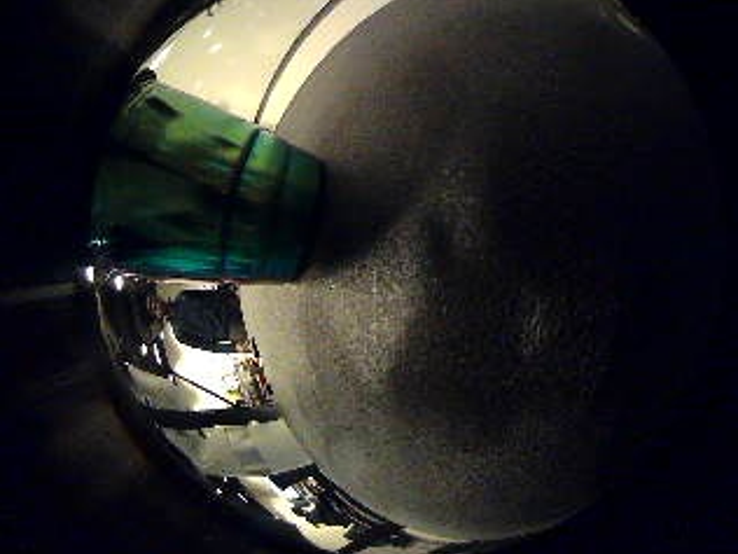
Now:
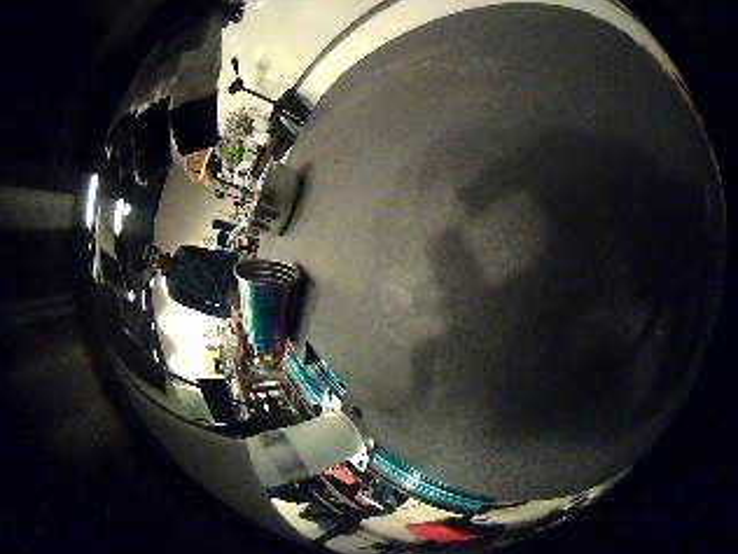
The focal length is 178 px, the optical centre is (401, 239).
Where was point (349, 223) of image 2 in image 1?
hidden
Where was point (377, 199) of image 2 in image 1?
hidden
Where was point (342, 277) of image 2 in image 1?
hidden
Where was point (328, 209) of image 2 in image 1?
hidden
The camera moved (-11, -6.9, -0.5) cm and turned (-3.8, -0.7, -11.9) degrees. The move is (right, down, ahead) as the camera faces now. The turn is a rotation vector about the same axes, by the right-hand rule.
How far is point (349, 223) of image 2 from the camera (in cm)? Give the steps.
Same point in image 1: hidden, so can't triangulate
Depth by eye ≈ 20.2 cm
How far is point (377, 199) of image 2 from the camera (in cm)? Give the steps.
Same point in image 1: hidden, so can't triangulate
Depth by eye ≈ 18.3 cm
